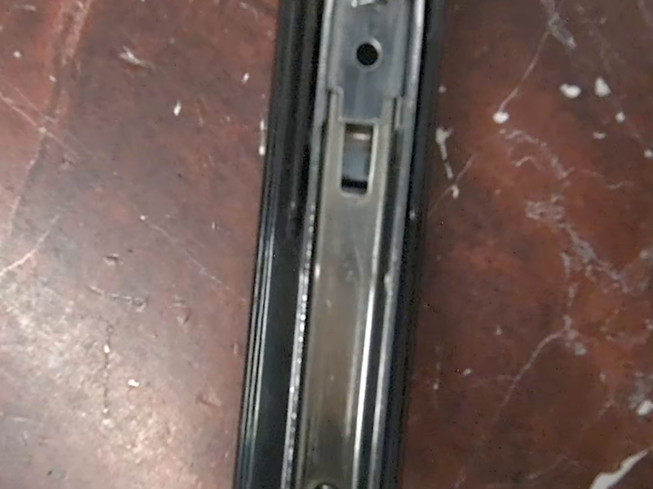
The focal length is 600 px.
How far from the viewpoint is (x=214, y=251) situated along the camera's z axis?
0.128m

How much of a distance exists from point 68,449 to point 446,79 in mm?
110

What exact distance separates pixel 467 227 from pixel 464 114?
0.071ft

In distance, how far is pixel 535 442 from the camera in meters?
0.132

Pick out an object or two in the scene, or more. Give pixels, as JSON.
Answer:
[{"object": "open stapler", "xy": [267, 318]}]

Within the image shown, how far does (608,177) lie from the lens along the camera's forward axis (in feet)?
0.425

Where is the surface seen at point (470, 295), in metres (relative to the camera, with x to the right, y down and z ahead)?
(0.030, 0.011, 0.130)

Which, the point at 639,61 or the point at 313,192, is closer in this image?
the point at 313,192

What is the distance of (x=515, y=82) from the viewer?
0.421 feet

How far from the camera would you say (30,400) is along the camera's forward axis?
0.128 m

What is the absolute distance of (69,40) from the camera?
0.411ft

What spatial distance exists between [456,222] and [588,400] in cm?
4.6

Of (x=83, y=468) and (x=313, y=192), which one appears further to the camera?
(x=83, y=468)

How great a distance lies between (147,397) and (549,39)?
109 millimetres

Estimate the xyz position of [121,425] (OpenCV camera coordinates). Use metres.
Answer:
(-0.045, 0.038, 0.129)

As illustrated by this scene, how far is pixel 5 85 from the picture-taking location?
0.125 meters

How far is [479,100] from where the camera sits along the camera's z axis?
5.05 inches

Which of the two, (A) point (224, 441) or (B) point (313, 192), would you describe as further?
(A) point (224, 441)
